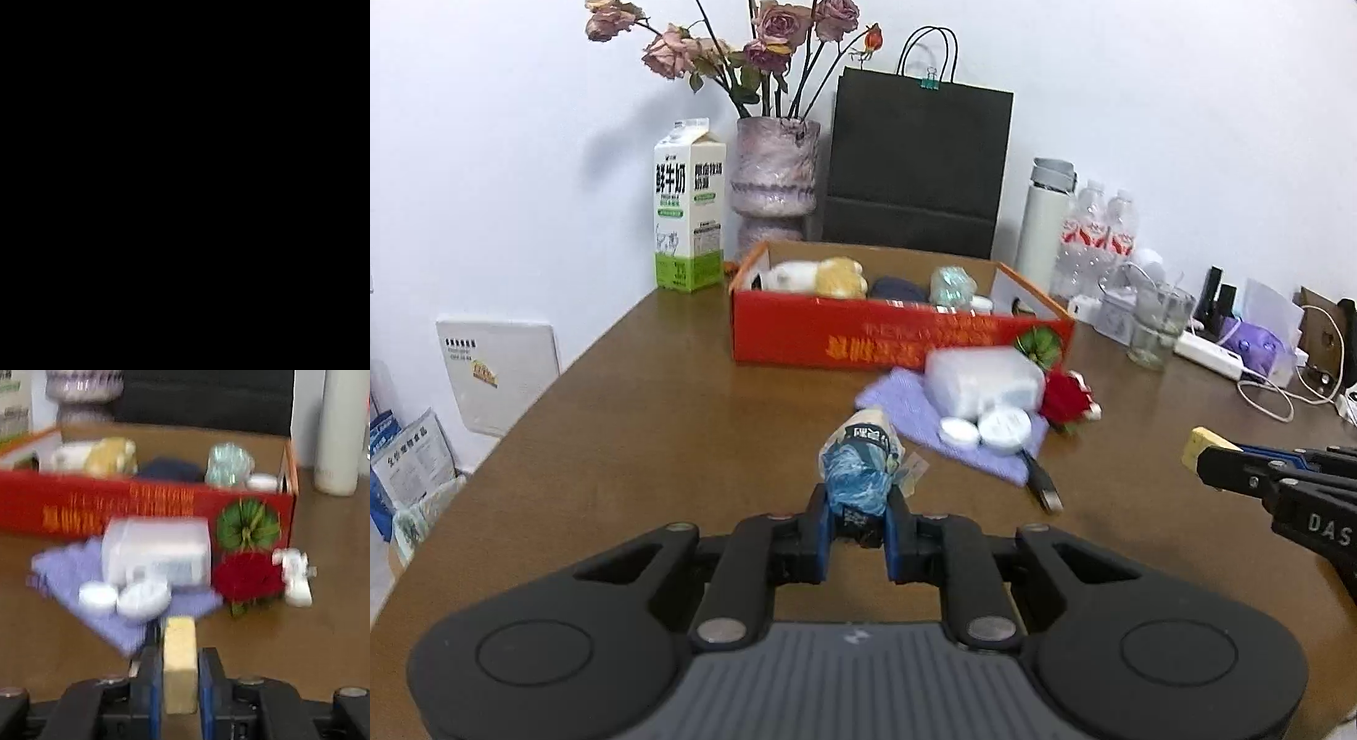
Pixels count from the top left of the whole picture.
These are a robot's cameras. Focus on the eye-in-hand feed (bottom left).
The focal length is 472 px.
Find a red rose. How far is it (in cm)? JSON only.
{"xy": [248, 575], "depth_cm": 35.7}
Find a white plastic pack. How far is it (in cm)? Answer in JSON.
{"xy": [156, 557], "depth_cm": 35.5}
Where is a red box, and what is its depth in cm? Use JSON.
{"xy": [134, 506], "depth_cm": 42.7}
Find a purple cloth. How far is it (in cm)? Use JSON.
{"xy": [77, 578], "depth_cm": 37.9}
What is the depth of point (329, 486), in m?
0.627
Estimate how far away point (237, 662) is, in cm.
30.5
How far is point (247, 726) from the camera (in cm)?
9.1
